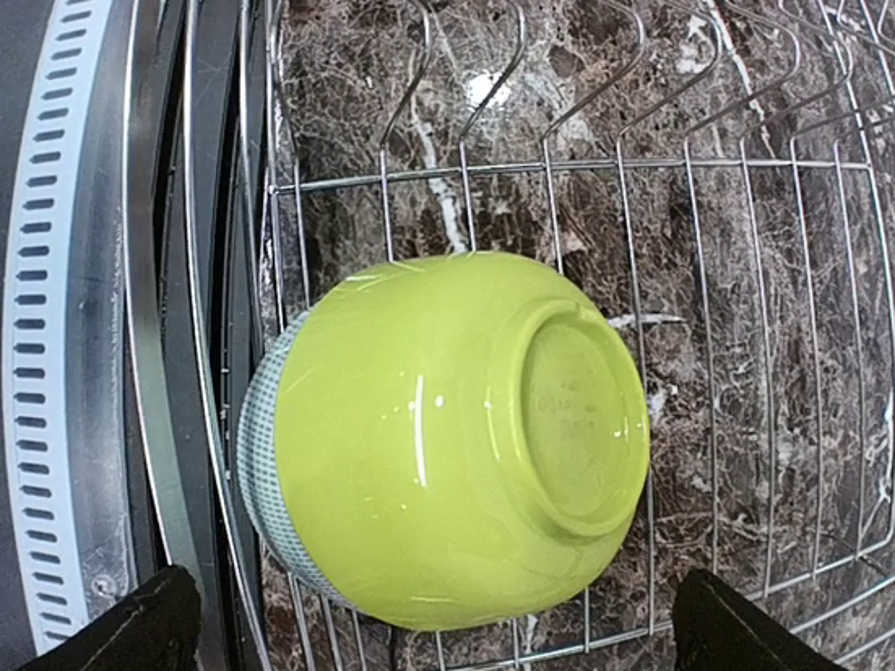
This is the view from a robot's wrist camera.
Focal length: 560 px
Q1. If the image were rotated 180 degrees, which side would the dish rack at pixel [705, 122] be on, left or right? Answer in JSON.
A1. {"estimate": "left"}

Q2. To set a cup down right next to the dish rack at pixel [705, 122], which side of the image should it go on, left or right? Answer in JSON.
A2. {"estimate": "right"}

